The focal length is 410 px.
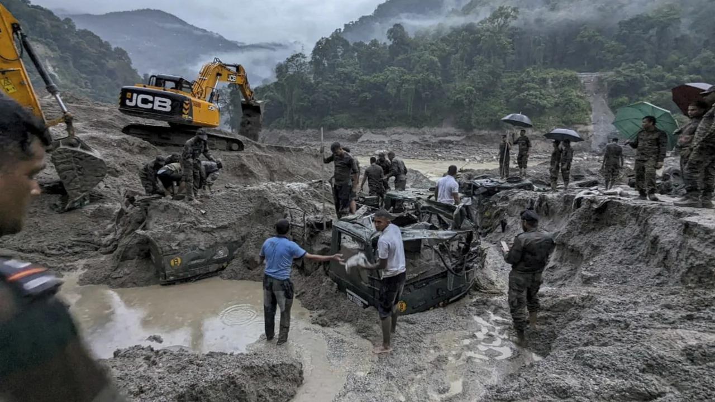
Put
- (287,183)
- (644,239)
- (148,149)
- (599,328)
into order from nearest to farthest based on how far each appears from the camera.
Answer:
(599,328) → (644,239) → (287,183) → (148,149)

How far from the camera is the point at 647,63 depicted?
45188mm

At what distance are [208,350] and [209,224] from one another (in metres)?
2.76

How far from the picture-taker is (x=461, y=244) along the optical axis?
6340mm

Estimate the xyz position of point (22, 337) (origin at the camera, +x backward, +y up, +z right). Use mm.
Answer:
(-809, -272, -667)

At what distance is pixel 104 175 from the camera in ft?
31.1

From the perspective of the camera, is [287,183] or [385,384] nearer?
[385,384]

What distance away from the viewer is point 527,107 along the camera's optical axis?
140ft

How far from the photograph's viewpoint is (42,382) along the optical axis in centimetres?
83

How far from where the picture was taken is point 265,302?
5.02 metres

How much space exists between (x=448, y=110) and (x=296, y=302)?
44.7 meters

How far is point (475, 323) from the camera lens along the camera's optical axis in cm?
562

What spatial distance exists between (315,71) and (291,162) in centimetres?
4543

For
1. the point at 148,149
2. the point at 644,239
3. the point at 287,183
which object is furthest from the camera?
the point at 148,149

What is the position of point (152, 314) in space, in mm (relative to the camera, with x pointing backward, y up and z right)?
(-6000, -1678, -3022)

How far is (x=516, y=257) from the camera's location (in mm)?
4812

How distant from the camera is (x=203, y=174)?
8453 millimetres

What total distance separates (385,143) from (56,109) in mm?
33697

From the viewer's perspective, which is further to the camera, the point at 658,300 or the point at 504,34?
the point at 504,34

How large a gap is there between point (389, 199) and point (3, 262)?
327 inches

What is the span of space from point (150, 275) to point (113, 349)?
80.4 inches

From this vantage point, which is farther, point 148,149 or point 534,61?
point 534,61

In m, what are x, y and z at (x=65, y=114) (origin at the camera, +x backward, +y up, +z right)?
(-8.87, 1.89, -6.38)
